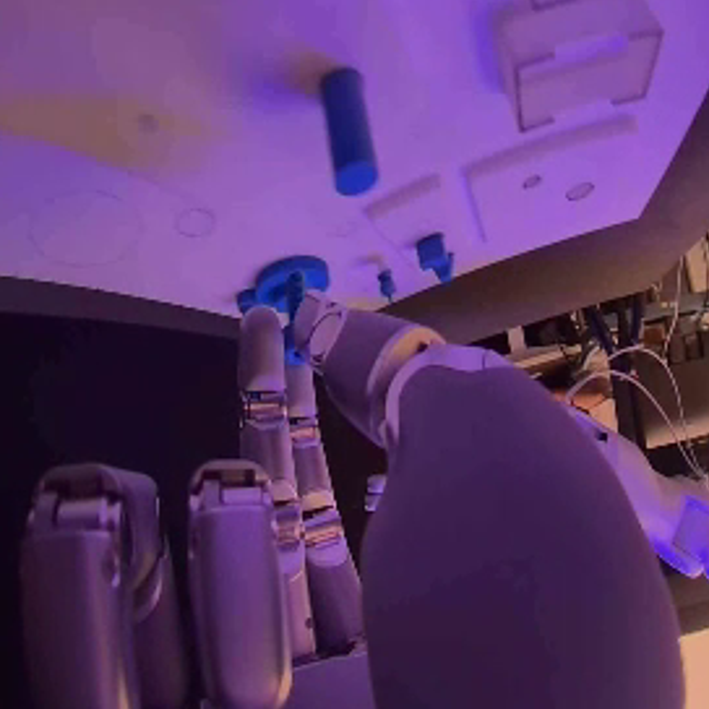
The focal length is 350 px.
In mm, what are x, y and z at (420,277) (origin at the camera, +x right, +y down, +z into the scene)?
(65, -62, 346)

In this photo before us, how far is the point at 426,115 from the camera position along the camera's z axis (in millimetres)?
162

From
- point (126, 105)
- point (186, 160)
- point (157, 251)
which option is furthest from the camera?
point (157, 251)

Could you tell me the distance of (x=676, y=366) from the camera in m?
1.080

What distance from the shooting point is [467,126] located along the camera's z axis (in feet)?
0.563

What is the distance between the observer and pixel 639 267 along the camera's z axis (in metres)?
0.440

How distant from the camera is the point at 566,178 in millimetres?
208

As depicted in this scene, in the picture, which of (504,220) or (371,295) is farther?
(371,295)

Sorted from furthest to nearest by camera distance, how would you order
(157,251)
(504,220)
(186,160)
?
(504,220) > (157,251) > (186,160)

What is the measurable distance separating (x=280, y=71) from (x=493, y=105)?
4.10 inches

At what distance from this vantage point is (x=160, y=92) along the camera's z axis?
0.114 m

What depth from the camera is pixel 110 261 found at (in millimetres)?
194

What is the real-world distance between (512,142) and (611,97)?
64 mm

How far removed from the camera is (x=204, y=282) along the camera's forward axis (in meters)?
0.257

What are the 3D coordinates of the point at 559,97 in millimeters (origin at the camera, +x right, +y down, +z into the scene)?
(88, -98, 131)

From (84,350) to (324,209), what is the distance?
0.229m

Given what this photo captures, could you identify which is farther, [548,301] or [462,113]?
[548,301]

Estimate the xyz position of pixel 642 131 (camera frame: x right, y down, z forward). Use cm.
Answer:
(18.0, -12.8, 16.9)

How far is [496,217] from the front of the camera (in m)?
0.251

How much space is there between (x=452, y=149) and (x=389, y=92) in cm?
5.6

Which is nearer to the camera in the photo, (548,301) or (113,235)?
(113,235)

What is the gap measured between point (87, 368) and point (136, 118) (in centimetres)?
22.1

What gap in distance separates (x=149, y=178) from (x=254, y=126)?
5.4 cm
